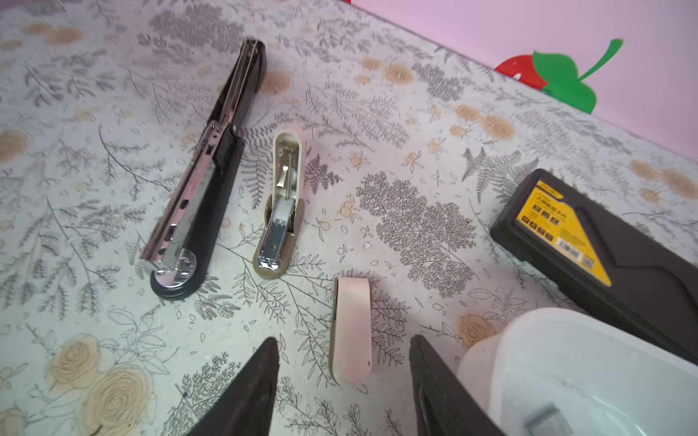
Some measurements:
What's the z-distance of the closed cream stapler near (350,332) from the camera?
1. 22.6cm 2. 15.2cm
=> 2. 15.2cm
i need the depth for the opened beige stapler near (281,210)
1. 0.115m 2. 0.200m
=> 2. 0.200m
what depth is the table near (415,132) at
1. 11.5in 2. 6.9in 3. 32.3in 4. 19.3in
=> 1. 11.5in
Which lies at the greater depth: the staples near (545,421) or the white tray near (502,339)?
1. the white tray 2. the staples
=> 2. the staples
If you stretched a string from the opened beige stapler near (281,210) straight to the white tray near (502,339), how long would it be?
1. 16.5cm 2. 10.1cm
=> 1. 16.5cm
